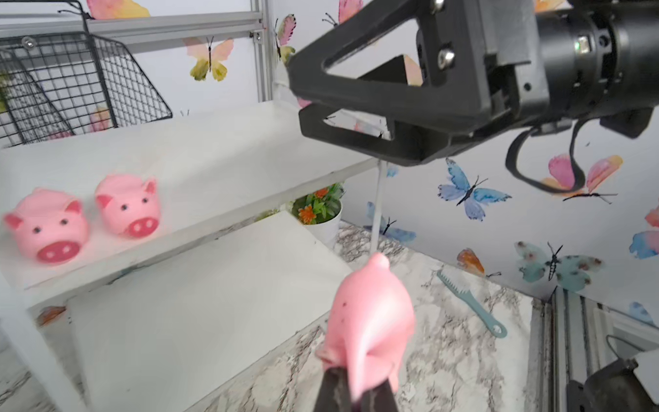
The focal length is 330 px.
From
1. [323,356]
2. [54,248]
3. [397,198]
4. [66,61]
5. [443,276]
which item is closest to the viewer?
[323,356]

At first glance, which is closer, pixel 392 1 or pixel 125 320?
pixel 392 1

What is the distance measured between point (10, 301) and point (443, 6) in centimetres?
23.3

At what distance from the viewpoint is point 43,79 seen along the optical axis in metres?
0.441

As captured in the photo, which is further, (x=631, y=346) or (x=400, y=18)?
(x=631, y=346)

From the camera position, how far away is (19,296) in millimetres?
175

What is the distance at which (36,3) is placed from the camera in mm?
418

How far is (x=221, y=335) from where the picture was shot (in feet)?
1.182

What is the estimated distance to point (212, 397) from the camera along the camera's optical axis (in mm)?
316

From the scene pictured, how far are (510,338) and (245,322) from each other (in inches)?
18.22

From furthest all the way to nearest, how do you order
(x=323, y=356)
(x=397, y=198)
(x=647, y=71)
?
(x=397, y=198)
(x=647, y=71)
(x=323, y=356)

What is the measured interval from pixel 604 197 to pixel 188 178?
2.159 feet

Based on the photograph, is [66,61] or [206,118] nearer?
[206,118]

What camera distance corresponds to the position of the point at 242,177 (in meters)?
0.277

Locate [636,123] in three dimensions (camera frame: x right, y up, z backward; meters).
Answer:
(0.143, 0.036, -0.143)

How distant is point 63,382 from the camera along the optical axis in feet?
0.695

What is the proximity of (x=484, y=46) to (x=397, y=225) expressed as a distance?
72.7 centimetres

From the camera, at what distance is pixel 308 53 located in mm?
118

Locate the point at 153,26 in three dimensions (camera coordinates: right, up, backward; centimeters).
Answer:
(-27.4, 26.3, -52.2)

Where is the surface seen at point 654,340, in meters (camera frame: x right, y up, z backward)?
(0.594, -0.229, -0.570)

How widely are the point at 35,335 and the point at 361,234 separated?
0.628 m

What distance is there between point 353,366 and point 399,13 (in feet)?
0.344

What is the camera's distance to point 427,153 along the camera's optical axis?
165 millimetres
